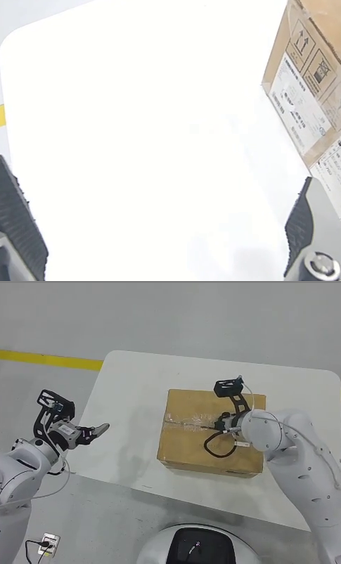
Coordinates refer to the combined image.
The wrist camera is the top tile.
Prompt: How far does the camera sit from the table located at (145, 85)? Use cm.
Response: About 46.4 centimetres.

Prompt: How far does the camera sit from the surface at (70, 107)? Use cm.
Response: About 46.3 centimetres.

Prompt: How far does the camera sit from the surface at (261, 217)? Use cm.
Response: About 37.7 centimetres.

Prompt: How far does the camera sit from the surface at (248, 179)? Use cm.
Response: About 39.6 centimetres.

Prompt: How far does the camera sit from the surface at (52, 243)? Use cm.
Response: About 38.7 centimetres.

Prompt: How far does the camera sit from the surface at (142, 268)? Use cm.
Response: About 36.6 centimetres.

